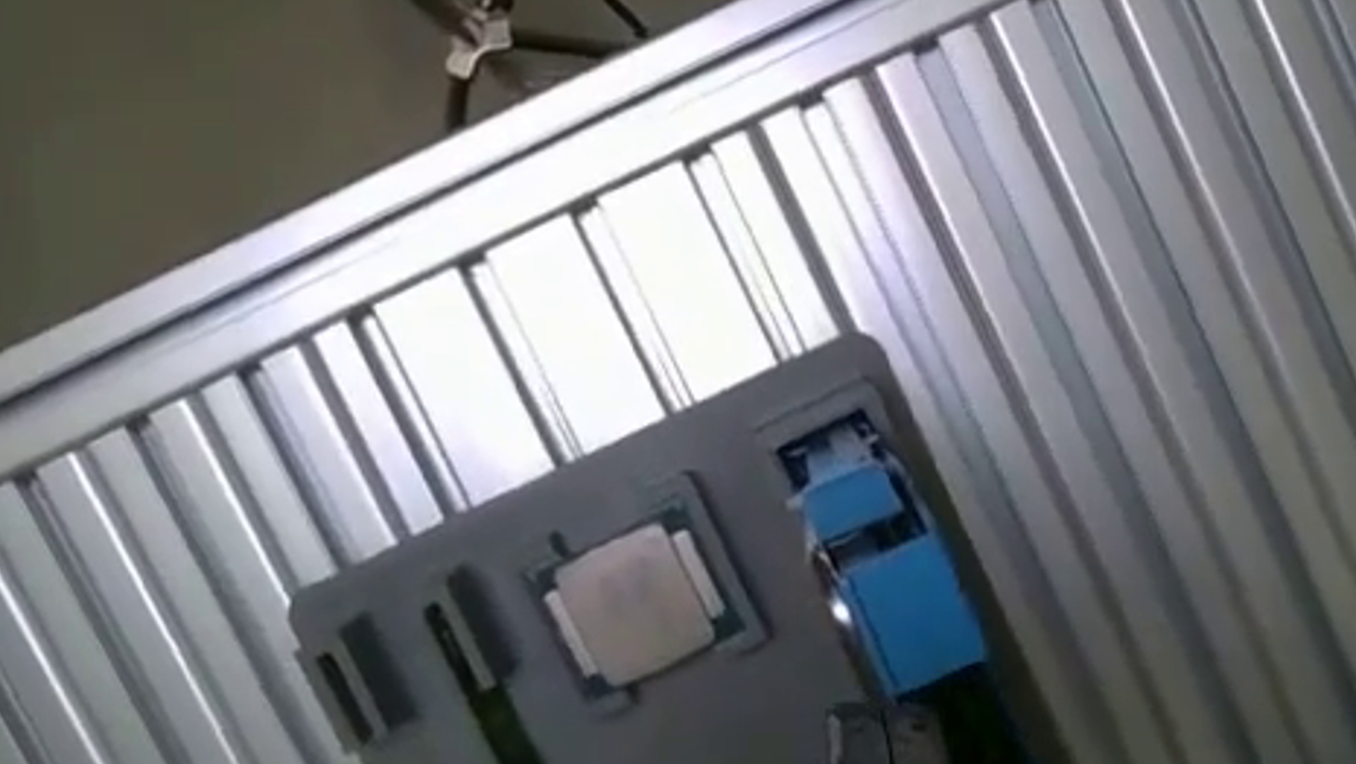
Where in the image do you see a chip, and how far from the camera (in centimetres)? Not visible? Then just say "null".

(628, 607), 35.2 cm

